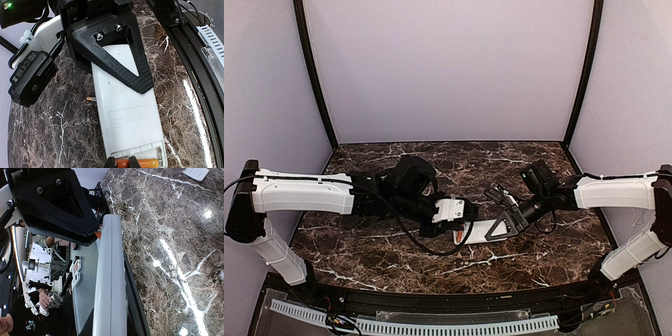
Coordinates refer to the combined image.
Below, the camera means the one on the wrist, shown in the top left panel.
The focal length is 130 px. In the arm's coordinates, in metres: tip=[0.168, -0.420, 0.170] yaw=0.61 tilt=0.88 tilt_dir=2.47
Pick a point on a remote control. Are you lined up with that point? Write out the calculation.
Remote control: at (128, 122)
Where the gripper would land if lowered straight down: (122, 161)
Offset right in the picture: about 0.005 m
Offset up in the picture: about 0.032 m
Picture right, in the arm's axes = (cos(yaw), sin(yaw)) = (cos(0.61), sin(0.61)) = (0.820, 0.573)
Picture up, in the arm's axes = (-sin(yaw), cos(yaw)) = (-0.573, 0.820)
Move = offset right * picture right + offset up * picture up = 0.005 * (0.820, 0.573) + 0.032 * (-0.573, 0.820) = (-0.014, 0.029) m
Target = tip + move = (0.168, -0.420) + (-0.014, 0.029) = (0.154, -0.391) m
Distance to move = sqrt((-0.014)^2 + 0.029^2) = 0.032 m
Lined up (within 0.02 m)? 0.032 >= 0.02, so no
